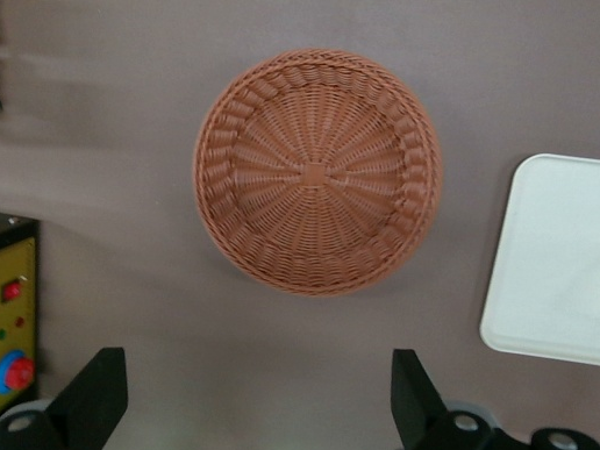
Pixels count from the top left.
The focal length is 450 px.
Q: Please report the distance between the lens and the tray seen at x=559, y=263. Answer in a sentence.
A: The tray seen at x=559, y=263 sits 580 mm from the camera.
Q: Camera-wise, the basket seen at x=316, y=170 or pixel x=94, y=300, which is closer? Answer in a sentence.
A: In the comparison between the basket seen at x=316, y=170 and pixel x=94, y=300, the closer to the camera is the basket seen at x=316, y=170.
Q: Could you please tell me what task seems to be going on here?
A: Possibly tabletop pick-and-place, not yet holding anything
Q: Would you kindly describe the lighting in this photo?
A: Soft and rather dim, with faint shadows
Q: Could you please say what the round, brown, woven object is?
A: It is an empty wicker-style basket.
